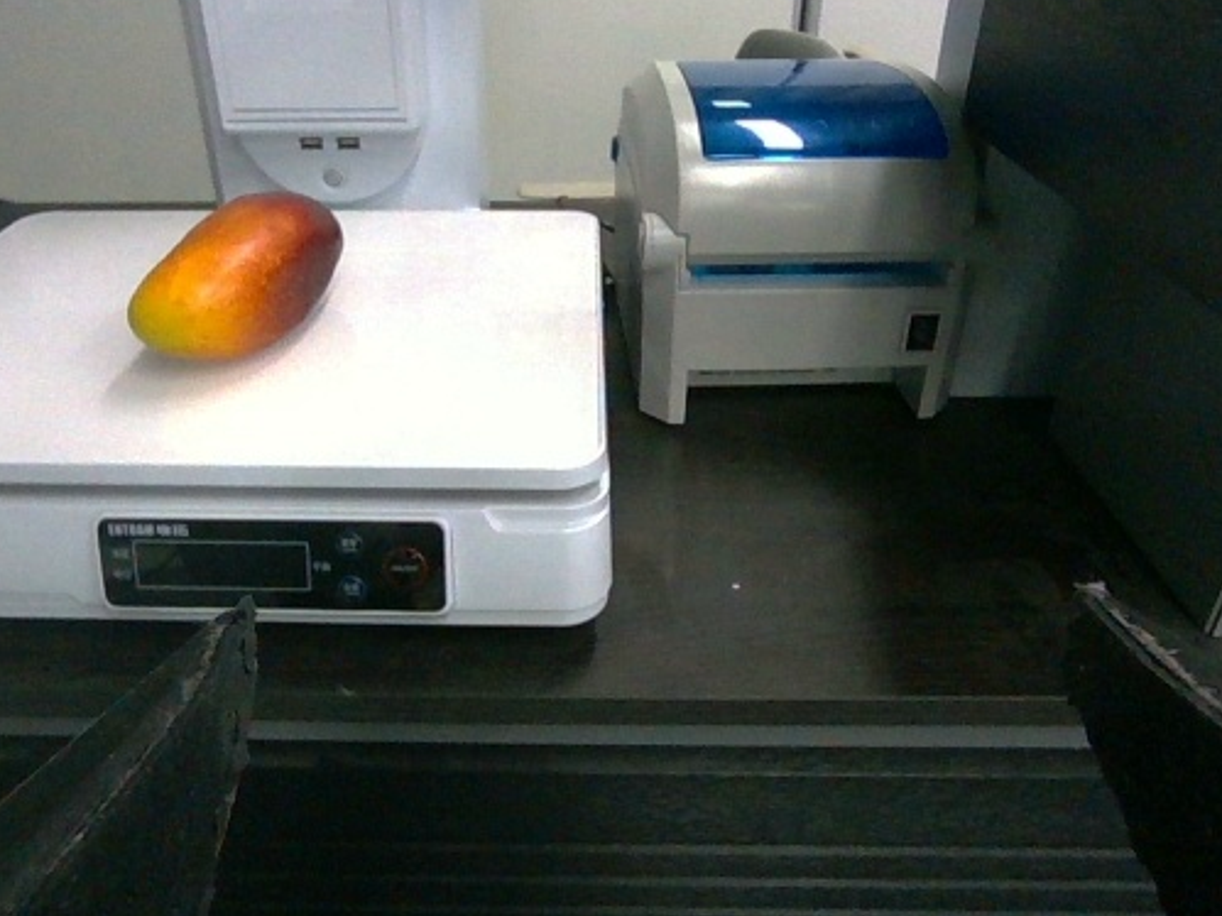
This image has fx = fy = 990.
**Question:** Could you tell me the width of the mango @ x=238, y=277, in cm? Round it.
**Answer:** I'd estimate 6cm.

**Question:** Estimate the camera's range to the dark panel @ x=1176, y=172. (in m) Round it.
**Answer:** Looks like 0.32m.

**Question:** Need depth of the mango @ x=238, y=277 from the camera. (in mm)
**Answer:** Somewhere near 407mm.

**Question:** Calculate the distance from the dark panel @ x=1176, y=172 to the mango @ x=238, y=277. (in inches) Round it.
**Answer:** I get 14in.

